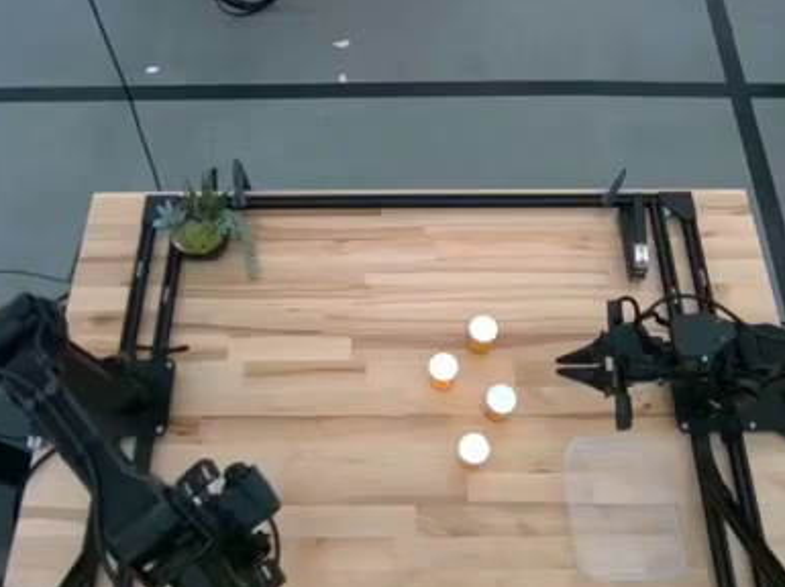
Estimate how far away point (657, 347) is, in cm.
88.6
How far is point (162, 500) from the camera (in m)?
0.60
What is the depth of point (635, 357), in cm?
83.6
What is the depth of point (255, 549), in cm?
74.7
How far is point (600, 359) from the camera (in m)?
0.95
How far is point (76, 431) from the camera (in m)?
0.60
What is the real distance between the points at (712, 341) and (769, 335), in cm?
11.5
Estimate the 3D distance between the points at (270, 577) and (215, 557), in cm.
9.8
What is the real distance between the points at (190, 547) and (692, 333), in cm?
62.2
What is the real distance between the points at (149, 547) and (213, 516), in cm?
11.5
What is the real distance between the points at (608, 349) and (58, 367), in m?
0.69
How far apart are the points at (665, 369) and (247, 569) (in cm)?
58.6
